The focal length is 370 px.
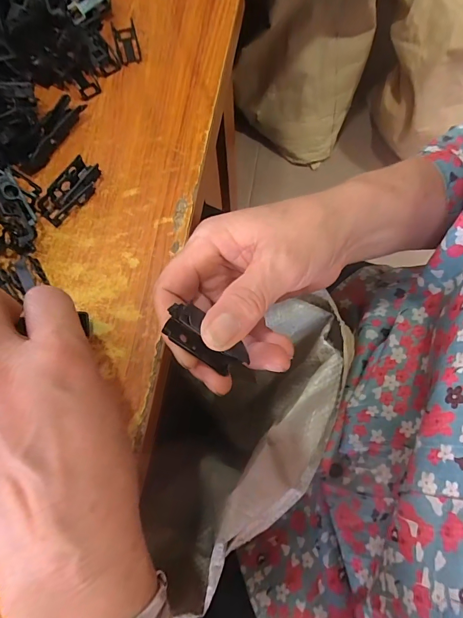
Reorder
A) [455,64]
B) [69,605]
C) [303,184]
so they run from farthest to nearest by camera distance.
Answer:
[303,184] > [455,64] > [69,605]

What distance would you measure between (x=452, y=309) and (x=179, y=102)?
0.848 feet

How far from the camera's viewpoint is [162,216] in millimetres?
272

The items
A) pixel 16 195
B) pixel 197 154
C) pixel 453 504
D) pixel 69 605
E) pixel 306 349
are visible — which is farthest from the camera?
pixel 306 349

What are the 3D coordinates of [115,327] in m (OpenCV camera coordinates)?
(-0.078, 0.012, 0.249)

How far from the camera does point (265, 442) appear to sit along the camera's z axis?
0.299 metres

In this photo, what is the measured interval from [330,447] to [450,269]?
0.561ft

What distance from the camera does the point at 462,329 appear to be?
0.724 ft

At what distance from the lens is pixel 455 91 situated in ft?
2.427

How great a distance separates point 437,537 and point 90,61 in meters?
0.418

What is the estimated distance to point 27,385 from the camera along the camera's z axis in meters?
0.153

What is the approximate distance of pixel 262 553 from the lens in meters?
0.348

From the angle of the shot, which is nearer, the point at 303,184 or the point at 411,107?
the point at 411,107

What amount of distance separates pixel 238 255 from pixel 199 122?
0.151 m

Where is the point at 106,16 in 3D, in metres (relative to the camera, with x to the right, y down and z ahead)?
(-0.112, -0.261, 0.332)

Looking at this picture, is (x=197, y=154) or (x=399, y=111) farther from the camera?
(x=399, y=111)

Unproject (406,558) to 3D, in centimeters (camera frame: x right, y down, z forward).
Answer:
(10.3, 14.8, 22.0)

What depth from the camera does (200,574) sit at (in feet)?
0.986

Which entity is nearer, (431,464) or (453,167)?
(431,464)

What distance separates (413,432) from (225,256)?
0.202 metres

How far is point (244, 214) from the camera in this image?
0.208m

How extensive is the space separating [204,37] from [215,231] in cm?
22.4

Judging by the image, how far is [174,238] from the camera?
0.266 meters
